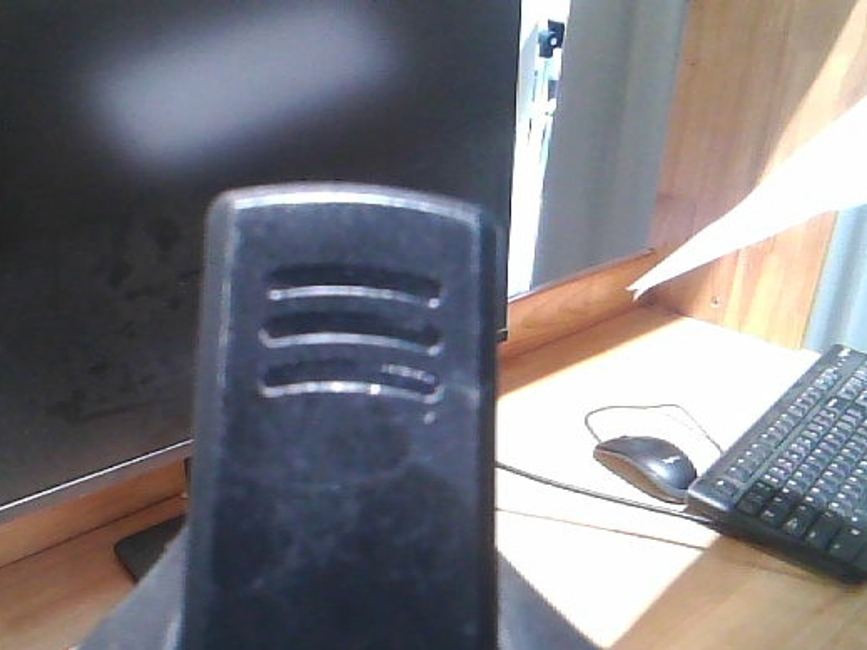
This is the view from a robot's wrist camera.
Lengthwise, the black mouse comes in at around 0.09m.
Judging by eye, the black stapler is 0.08m from the camera.
From where the picture was taken, the keyboard is about 0.77m away.
